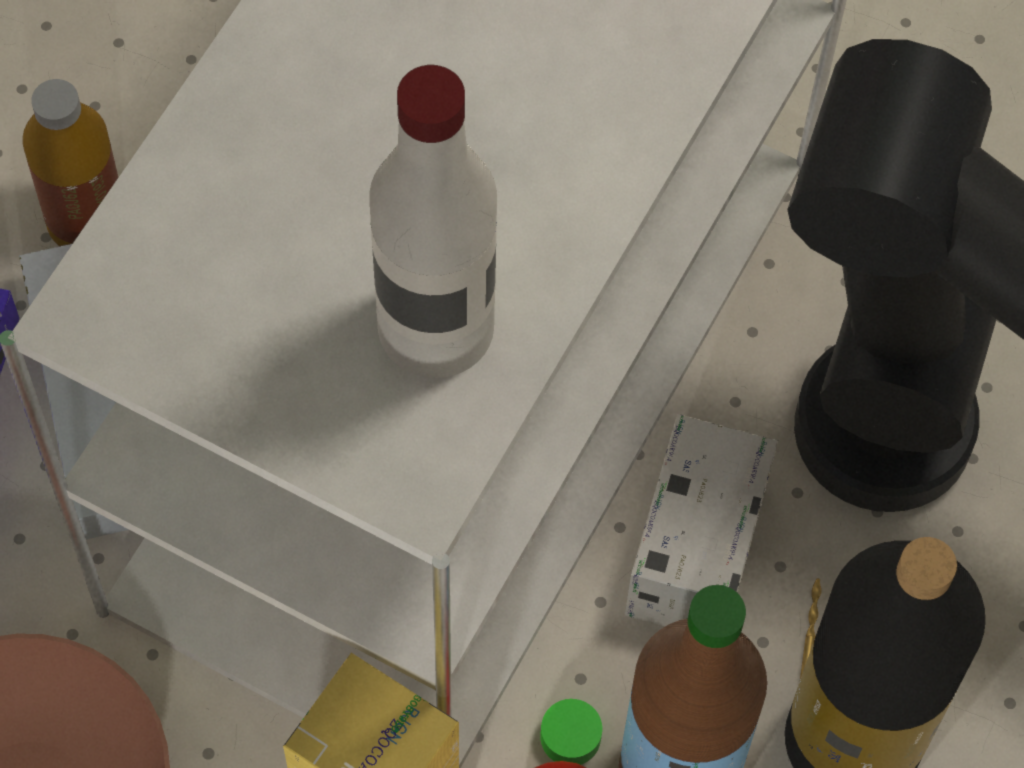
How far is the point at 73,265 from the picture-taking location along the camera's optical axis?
1.42 meters

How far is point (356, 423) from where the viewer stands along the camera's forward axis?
138.1cm

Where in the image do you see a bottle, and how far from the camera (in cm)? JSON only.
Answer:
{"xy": [696, 690], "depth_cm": 151.5}

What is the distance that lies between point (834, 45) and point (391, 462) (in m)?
0.54

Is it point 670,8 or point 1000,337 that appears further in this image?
point 1000,337

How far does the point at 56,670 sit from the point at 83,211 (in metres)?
0.31

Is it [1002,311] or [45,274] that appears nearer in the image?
[1002,311]

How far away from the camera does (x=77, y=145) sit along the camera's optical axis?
1764 mm

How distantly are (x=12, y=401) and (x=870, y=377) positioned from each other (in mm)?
579

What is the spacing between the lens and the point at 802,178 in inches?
59.07

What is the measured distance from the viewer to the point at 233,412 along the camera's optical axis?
1383 mm

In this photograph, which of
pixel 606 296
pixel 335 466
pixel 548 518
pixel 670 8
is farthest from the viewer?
pixel 548 518

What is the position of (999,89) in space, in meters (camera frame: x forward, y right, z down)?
(1.944, 0.347, -0.210)

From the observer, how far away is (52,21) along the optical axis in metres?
1.96

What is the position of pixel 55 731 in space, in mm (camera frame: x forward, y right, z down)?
(1729, -289, 220)

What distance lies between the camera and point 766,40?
5.617 feet

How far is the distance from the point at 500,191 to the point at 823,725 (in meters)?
0.41

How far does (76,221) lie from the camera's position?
6.015ft
